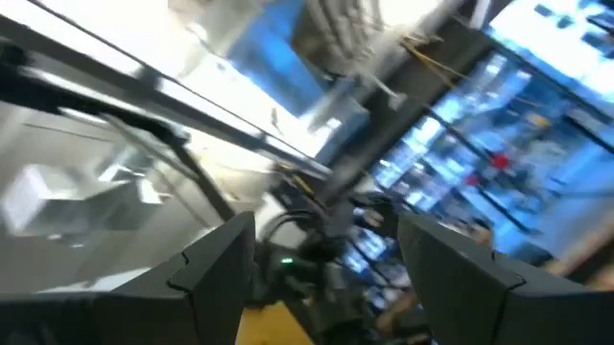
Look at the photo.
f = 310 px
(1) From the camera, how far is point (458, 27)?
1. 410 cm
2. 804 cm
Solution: 1
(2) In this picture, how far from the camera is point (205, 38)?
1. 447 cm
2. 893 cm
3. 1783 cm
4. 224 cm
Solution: 4
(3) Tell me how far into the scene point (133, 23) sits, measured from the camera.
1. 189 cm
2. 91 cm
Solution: 1
